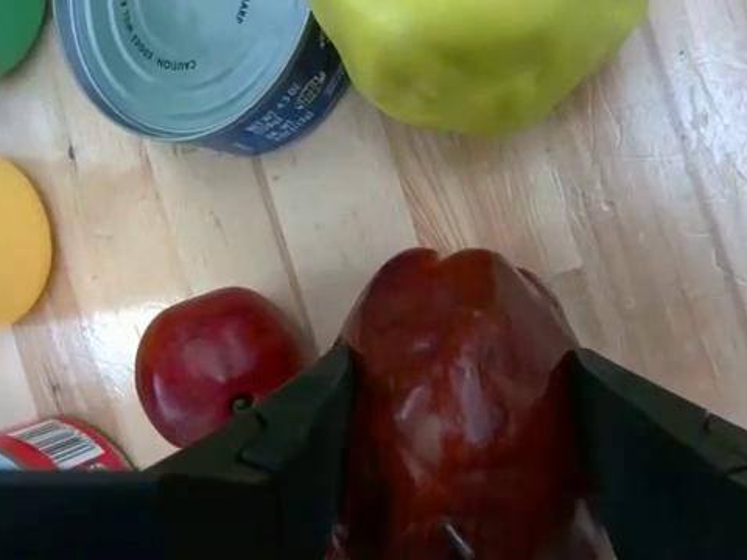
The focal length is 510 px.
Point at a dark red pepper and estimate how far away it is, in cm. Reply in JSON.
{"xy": [462, 461], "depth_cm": 8.3}
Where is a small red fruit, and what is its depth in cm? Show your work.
Location: (220, 352)
Opposite edges: (142, 402), (279, 311)
Size in pixels = √((279 − 142)² + (402 − 311)²) = 164 px
True size ≈ 4.4 cm
Distance from the camera = focal length × true size ÷ size in pixels = 510 × 4.4 ÷ 164 = 13.7 cm
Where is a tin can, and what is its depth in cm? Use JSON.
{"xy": [213, 75], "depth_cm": 13.8}
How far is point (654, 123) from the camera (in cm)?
13.5
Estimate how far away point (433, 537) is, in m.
0.082
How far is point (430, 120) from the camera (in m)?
0.113
